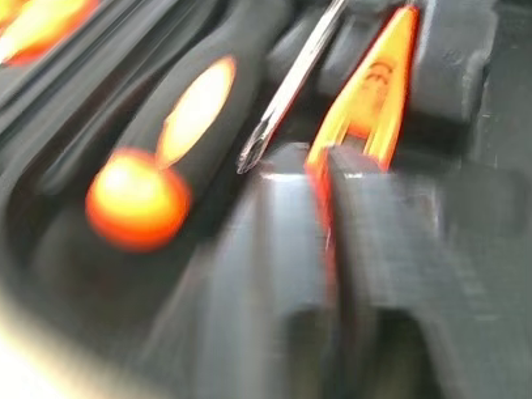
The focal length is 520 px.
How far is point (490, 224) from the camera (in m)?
0.123
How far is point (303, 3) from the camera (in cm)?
16.3
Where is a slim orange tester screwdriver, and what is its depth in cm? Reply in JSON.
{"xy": [367, 94], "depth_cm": 13.7}
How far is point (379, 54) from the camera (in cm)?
14.4
